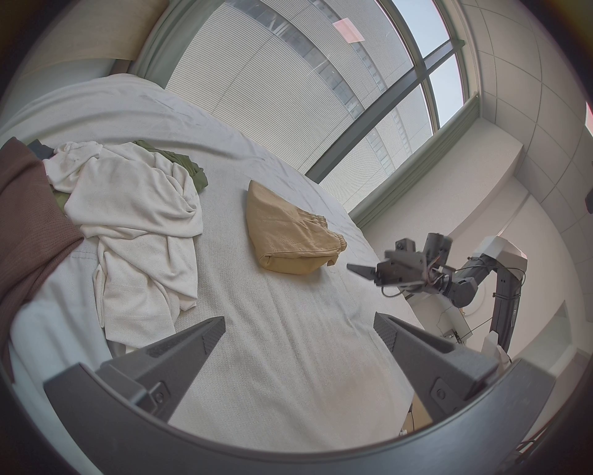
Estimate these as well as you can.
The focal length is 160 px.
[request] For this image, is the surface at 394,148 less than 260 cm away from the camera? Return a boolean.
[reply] True
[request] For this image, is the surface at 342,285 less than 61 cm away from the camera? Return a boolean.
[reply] True
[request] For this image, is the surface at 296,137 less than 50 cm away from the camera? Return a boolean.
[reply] False
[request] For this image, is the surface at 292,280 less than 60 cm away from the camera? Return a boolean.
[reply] True
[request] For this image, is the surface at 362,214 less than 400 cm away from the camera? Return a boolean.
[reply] True
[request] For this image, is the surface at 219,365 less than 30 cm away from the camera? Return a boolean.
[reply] True
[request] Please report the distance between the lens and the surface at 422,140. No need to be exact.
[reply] 144 cm
